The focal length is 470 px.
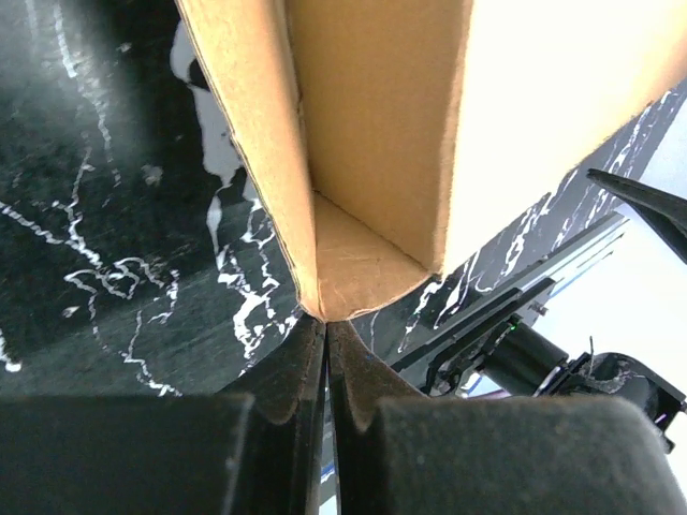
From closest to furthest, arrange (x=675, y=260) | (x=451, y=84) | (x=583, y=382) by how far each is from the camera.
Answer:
(x=451, y=84) < (x=583, y=382) < (x=675, y=260)

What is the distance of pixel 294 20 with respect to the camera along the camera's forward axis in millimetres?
115

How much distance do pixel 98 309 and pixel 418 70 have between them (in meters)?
0.110

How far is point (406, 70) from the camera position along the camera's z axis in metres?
0.095

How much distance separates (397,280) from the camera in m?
0.129

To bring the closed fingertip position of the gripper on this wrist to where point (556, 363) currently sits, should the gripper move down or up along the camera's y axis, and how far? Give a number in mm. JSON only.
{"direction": "down", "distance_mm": 73}

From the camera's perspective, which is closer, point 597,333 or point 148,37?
point 148,37

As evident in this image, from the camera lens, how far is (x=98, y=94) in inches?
4.09

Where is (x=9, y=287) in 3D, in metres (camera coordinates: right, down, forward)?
(-0.084, 0.007, 0.113)

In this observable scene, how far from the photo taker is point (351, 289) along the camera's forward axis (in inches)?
5.12

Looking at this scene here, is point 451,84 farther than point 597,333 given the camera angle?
No

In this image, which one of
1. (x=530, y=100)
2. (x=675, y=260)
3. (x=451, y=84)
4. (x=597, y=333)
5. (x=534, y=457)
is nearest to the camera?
(x=534, y=457)

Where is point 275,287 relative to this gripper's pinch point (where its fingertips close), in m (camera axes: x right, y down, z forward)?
(-0.022, -0.007, 0.036)

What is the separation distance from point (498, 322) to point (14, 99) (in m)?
0.399

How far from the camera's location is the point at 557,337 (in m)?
0.725

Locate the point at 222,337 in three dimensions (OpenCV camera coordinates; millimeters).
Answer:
(-47, 31, 181)

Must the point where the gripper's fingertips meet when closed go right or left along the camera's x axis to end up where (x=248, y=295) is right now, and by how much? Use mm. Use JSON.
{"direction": "left", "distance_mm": 31}

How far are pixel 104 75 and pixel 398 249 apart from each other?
0.281 feet

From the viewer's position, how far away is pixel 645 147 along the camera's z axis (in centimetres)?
46.8

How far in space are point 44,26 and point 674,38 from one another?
0.641 feet

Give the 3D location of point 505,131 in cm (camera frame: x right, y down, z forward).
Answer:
(3.8, -2.9, 10.9)

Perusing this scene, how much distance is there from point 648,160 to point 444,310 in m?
0.345

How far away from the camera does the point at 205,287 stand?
15.9cm

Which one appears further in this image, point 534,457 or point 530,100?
point 530,100

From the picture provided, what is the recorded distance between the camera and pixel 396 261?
0.133m

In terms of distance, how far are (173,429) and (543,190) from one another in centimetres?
14.4

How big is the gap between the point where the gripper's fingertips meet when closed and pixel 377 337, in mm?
135
